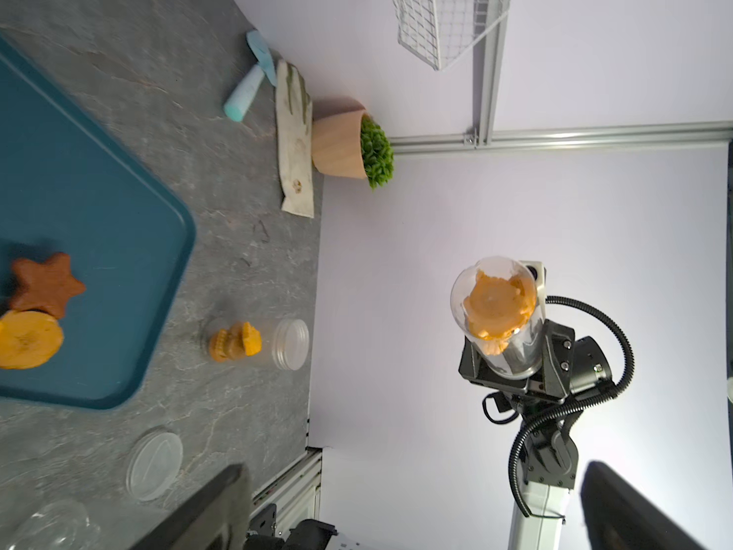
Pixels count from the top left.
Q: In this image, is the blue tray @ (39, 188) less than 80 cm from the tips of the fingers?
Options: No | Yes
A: Yes
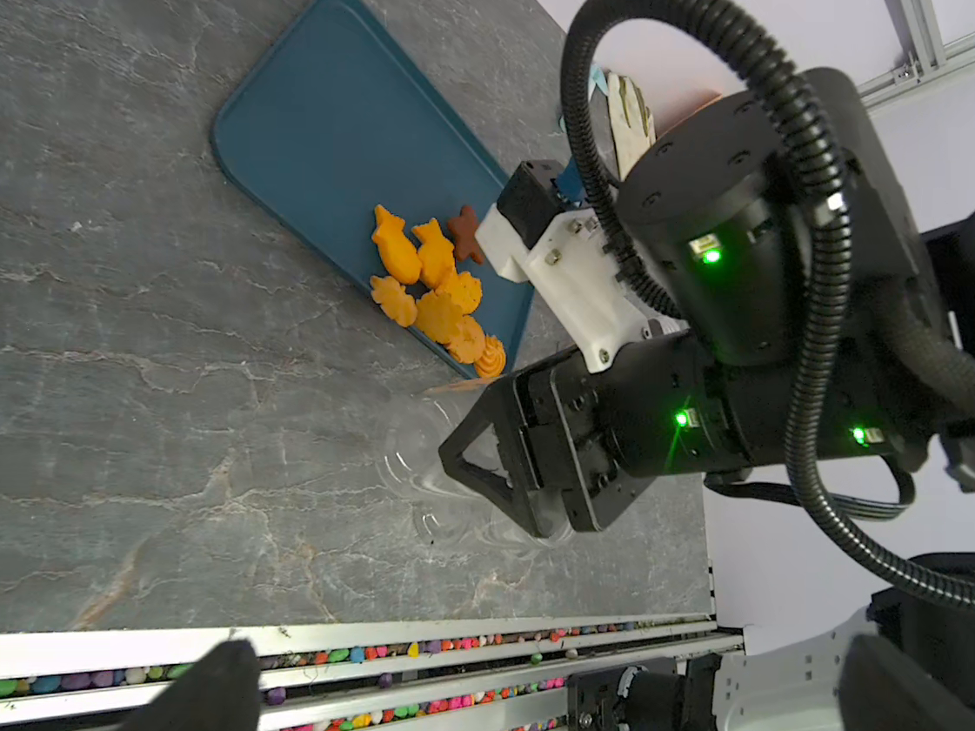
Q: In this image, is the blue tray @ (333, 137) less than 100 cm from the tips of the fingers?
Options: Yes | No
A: Yes
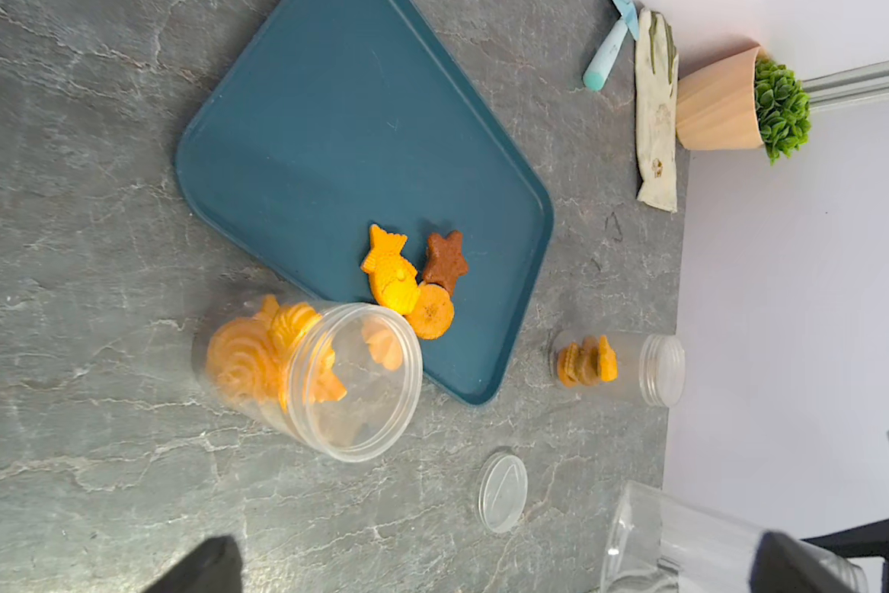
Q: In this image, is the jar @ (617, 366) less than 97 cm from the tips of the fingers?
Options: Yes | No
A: Yes
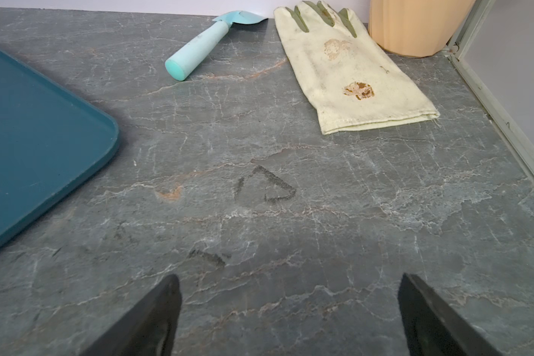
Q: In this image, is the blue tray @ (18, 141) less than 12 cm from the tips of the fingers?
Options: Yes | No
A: No
